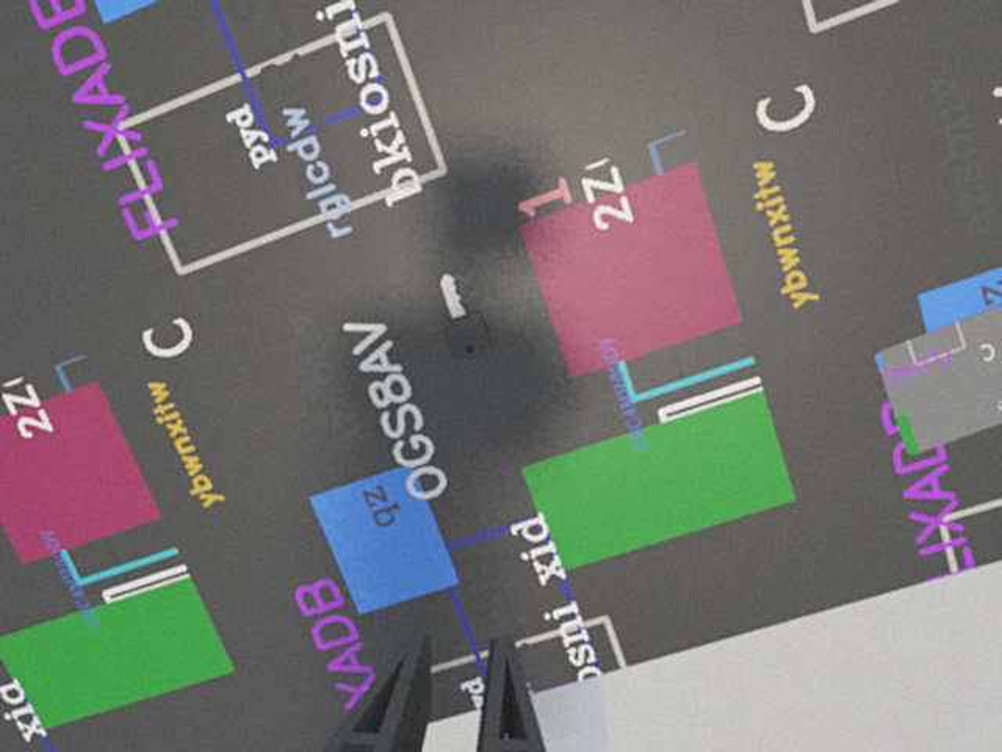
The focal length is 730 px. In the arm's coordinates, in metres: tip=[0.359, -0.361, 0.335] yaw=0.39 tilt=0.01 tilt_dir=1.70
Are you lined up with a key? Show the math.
Key: at (462, 326)
Spot straight below the gripper: (518, 346)
Gap right in the picture ≈ -0.026 m
Gap up in the picture ≈ 0.010 m
Picture right, in the arm's axes = (cos(yaw), sin(yaw)) = (cos(0.39), sin(0.39)) = (0.925, 0.380)
Picture up, in the arm's axes = (-sin(yaw), cos(yaw)) = (-0.380, 0.925)
Move = gap right × picture right + gap up × picture up = -0.026 × (0.925, 0.380) + 0.010 × (-0.380, 0.925) = (-0.028, -0.001) m
New position = tip + move = (0.359, -0.361) + (-0.028, -0.001) = (0.331, -0.362) m
Distance to move = √((-0.028)² + (-0.001)²) = 0.028 m
Lined up (within 0.02 m)? 0.028 ≥ 0.02, so no
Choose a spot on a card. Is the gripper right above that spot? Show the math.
Card: at (946, 381)
Spot straight below the gripper: (518, 346)
Gap right in the picture ≈ 0.200 m
Gap up in the picture ≈ -0.013 m
Picture right, in the arm's axes = (cos(yaw), sin(yaw)) = (cos(0.39), sin(0.39)) = (0.925, 0.380)
Picture up, in the arm's axes = (-sin(yaw), cos(yaw)) = (-0.380, 0.925)
Move = gap right × picture right + gap up × picture up = 0.200 × (0.925, 0.380) + (-0.013) × (-0.380, 0.925) = (0.190, 0.064) m
New position = tip + move = (0.359, -0.361) + (0.190, 0.064) = (0.549, -0.297) m
Distance to move = √(0.190² + 0.064²) = 0.200 m
Lined up (within 0.02 m)? 0.200 ≥ 0.02, so no
